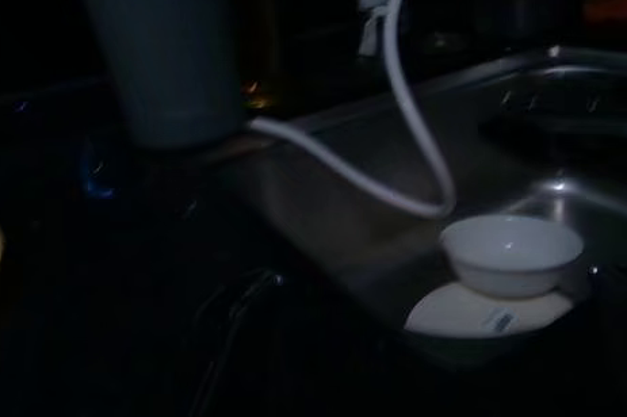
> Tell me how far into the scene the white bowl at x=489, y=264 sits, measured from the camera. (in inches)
21.7in.
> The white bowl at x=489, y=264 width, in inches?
5.3in.
